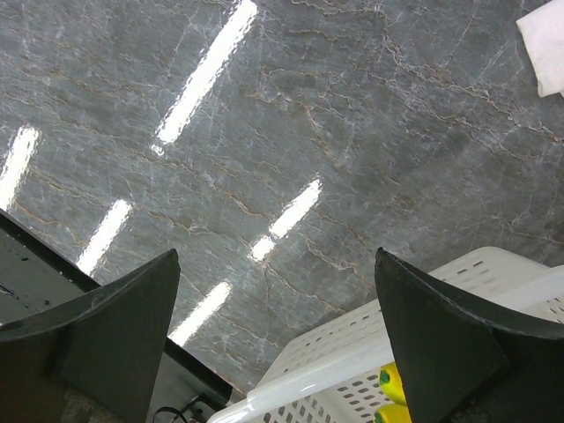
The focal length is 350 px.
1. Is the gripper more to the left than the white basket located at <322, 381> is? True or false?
True
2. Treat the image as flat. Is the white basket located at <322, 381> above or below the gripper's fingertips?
Below
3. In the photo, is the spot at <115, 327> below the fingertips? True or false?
True
